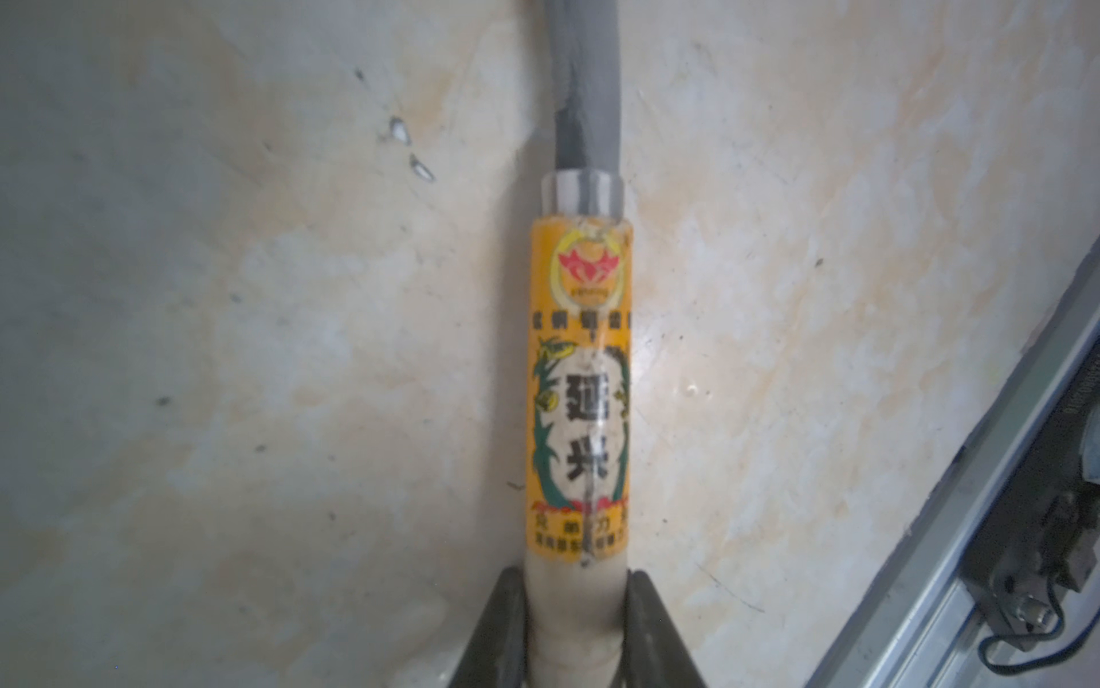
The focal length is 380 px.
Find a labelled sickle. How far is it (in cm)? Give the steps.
Pixel: (579, 387)
Edge pixels: (527, 343), (629, 344)
Size in pixels = √((629 - 527)² + (344 - 343)²) = 102 px
Real size ≈ 2.0 cm
Distance = focal length · real size / size in pixels = 380 · 2.0 / 102 = 7.5 cm
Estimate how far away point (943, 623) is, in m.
0.169
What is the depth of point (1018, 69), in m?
0.135
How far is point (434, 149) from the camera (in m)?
0.074
